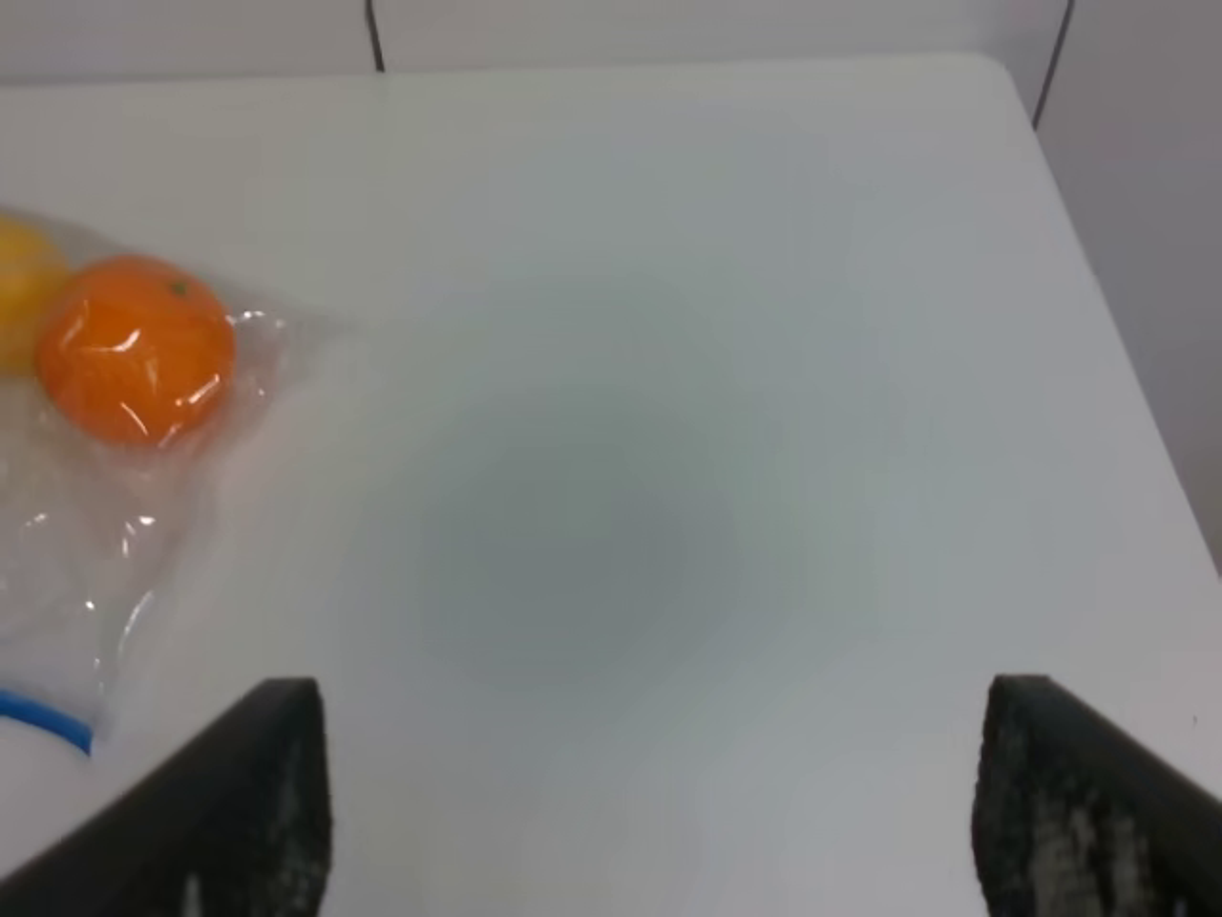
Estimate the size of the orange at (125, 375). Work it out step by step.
Physical size ~ 7.6 cm
Endpoints: (96, 436), (178, 270)
Size in the image = sqrt((178 - 96)**2 + (436 - 270)**2) = 185 px
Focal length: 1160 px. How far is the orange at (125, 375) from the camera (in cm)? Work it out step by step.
Depth = focal length * physical size / size in the image = 1160 * 7.6 / 185 = 47.7 cm
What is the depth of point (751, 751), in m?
0.427
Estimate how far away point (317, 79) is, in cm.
66.6
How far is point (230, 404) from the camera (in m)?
0.518
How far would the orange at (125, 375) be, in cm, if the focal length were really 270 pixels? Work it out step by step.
Depth = focal length * physical size / size in the image = 270 * 7.6 / 185 = 11.1 cm
